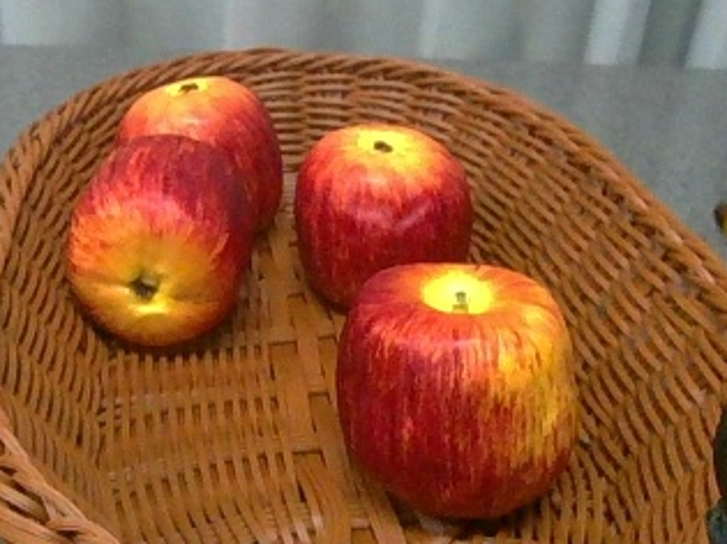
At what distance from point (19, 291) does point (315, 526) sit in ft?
0.392

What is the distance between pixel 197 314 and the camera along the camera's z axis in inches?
12.52

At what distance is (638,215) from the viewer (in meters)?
0.346

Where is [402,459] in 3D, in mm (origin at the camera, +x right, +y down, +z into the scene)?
(10, 51, 256)

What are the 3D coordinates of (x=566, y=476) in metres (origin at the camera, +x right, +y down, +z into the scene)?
(0.062, 0.063, 0.302)

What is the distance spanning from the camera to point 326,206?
13.48 inches

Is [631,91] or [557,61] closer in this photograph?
[631,91]

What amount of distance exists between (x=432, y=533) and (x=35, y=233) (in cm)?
16.8

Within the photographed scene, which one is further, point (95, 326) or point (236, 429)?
point (95, 326)

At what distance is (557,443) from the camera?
0.848 feet

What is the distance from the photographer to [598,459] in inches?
12.08

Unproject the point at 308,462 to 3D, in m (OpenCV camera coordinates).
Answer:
(-0.018, 0.060, 0.297)

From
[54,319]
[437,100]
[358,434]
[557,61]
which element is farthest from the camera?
[557,61]

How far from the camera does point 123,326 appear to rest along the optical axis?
317 millimetres

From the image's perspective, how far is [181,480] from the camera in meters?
0.282

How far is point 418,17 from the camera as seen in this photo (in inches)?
26.72

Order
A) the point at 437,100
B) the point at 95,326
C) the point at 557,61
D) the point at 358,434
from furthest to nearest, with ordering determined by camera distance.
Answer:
the point at 557,61 → the point at 437,100 → the point at 95,326 → the point at 358,434

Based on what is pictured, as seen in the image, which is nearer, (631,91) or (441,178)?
(441,178)

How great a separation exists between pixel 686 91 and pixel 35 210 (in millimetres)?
480

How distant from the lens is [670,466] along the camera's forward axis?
10.97 inches

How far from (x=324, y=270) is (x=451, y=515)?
11.7 centimetres

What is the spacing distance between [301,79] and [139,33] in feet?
0.938

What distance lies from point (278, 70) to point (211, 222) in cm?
16.9
